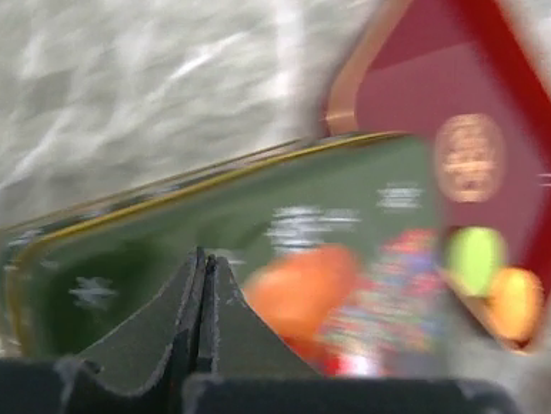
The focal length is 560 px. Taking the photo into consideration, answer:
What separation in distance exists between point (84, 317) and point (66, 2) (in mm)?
130

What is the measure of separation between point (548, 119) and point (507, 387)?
0.629 ft

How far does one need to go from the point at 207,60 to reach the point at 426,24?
0.157 meters

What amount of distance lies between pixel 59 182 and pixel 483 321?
27.8 centimetres

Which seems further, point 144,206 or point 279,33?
point 279,33

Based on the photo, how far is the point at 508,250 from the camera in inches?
15.59

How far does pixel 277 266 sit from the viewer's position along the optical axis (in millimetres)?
179

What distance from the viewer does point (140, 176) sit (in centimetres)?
23.0

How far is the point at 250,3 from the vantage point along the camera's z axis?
0.862ft

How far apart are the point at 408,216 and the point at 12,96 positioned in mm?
154

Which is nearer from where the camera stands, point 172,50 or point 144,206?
point 144,206

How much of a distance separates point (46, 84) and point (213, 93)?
0.075 meters

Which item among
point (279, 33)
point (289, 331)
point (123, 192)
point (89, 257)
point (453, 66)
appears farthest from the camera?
point (453, 66)

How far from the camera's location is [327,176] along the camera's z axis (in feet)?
0.621

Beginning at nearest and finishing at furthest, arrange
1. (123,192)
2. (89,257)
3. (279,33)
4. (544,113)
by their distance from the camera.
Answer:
(89,257), (123,192), (279,33), (544,113)

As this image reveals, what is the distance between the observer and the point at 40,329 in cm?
14.0

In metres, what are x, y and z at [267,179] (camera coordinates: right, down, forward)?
(-0.003, -0.009, 0.178)

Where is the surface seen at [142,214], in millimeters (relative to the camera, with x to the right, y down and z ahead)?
(-38, 2, 155)

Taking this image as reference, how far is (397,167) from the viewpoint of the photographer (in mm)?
209

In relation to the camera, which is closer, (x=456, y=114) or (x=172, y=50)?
(x=172, y=50)

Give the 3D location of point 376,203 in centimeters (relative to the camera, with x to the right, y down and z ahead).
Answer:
(3.6, -0.1, 20.3)

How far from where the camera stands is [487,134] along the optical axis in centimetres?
37.9

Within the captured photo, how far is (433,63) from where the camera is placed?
344mm
